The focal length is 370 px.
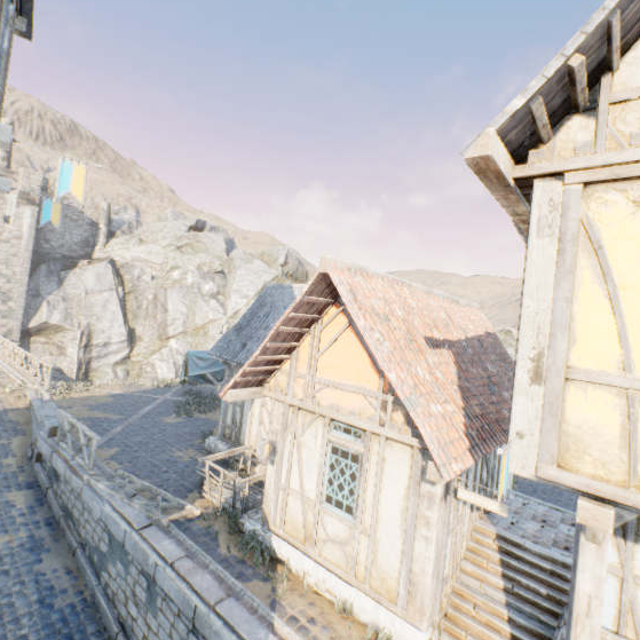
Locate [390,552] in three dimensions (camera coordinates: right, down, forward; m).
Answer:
(1.25, 4.08, 6.64)

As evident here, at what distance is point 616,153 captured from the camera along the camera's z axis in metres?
3.27

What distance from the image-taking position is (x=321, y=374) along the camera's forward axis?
7652 millimetres

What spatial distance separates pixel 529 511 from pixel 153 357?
107 feet

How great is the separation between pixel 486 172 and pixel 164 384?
23313 millimetres

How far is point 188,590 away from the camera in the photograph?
22.7 ft

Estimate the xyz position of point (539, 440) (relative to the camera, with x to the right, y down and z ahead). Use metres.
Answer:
(2.14, 1.16, 3.59)

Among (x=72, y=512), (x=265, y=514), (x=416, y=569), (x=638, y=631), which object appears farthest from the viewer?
(x=72, y=512)

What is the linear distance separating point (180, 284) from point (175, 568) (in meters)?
32.7

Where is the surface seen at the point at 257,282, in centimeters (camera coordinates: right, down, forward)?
(-647, -398, 3756)

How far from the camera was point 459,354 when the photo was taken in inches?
350

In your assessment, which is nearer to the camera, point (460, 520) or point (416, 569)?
point (416, 569)

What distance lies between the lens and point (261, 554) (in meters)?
8.24

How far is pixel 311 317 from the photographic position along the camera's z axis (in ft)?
24.6

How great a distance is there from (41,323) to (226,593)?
1381 inches

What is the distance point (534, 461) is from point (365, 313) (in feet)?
10.9

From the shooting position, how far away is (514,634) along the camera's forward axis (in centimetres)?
616

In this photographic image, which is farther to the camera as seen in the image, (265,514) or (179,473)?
(179,473)

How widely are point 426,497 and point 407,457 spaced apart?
2.23 feet

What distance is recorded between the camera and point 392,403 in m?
6.57

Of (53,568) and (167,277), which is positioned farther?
(167,277)

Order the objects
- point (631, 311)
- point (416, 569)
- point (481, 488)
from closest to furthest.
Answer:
1. point (631, 311)
2. point (416, 569)
3. point (481, 488)

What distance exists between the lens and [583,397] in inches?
135
